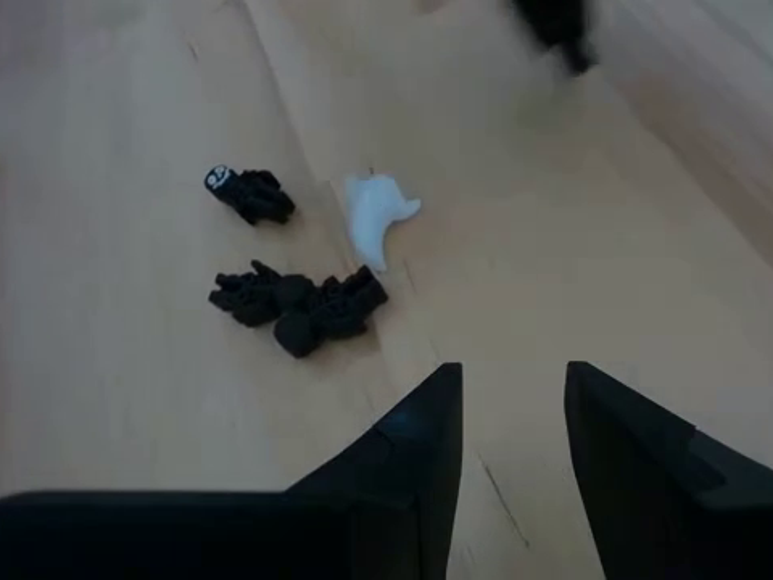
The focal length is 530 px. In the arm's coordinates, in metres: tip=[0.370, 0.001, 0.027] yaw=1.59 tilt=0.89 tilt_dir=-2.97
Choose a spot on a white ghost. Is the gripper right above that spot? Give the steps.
White ghost: pixel (379, 203)
Going straight down, the gripper lands at: (530, 425)
Gap right in the image ≈ -0.046 m
Gap up in the image ≈ 0.076 m
Image right, in the arm's axes = (cos(yaw), sin(yaw)) = (cos(1.59), sin(1.59)) = (-0.019, 1.000)
Image up, in the arm's axes = (-sin(yaw), cos(yaw)) = (-1.000, -0.019)
Move = gap right × image right + gap up × image up = -0.046 × (-0.019, 1.000) + 0.076 × (-1.000, -0.019) = (-0.075, -0.047) m
Goal = tip + move = (0.370, 0.001) + (-0.075, -0.047) = (0.295, -0.046) m
Distance to move = √((-0.075)² + (-0.047)²) = 0.089 m
Lined up (within 0.02 m)? 0.089 ≥ 0.02, so no
